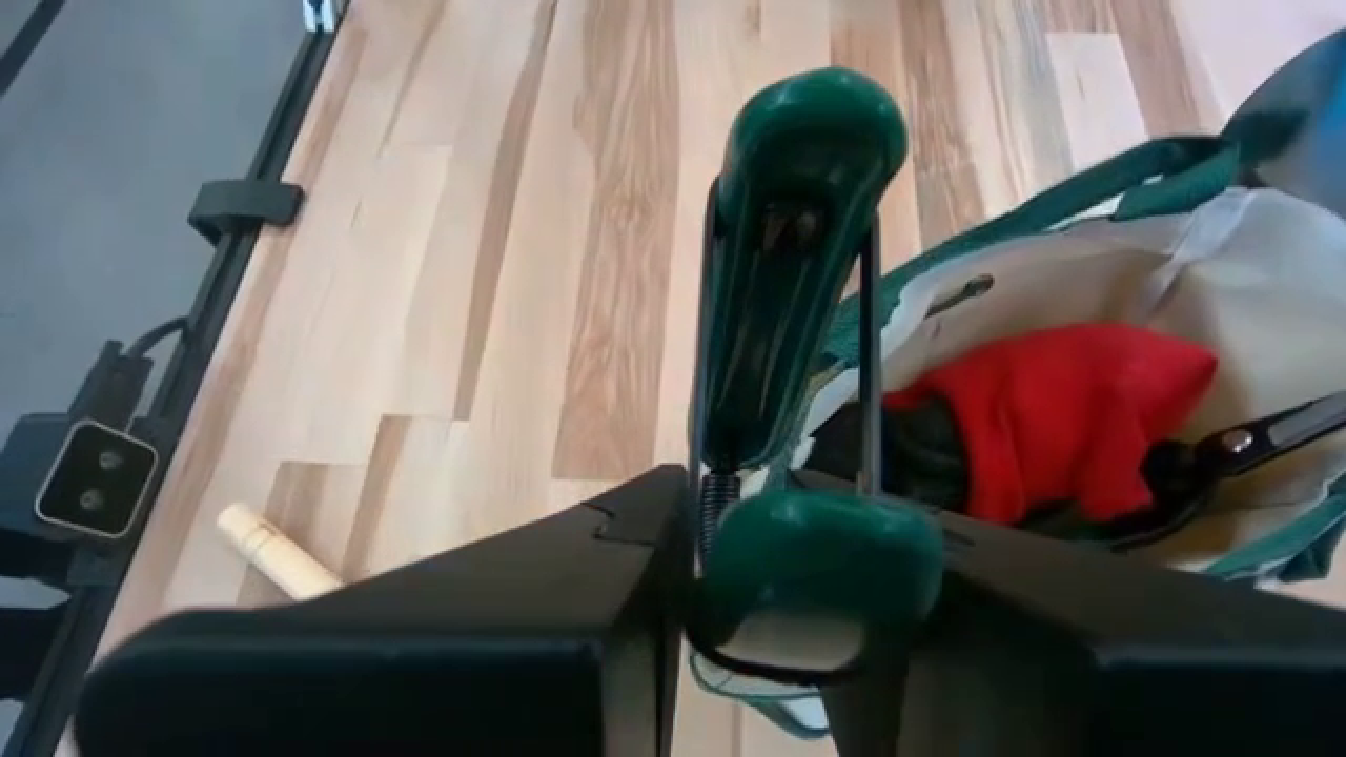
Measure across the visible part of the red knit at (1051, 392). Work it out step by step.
Physical size ≈ 4.9 cm
Edge pixels: (1050, 329), (1054, 500)
Size in the image = sqrt((1054 - 1050)^2 + (500 - 329)^2) = 171 px
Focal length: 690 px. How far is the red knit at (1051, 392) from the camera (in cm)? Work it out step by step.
Distance = focal length * physical size / size in the image = 690 * 4.9 / 171 = 19.8 cm
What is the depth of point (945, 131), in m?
0.390
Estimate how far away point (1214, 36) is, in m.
0.412
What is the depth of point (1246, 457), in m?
0.176
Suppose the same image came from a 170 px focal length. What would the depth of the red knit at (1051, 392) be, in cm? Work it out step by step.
Distance = focal length * physical size / size in the image = 170 * 4.9 / 171 = 4.9 cm
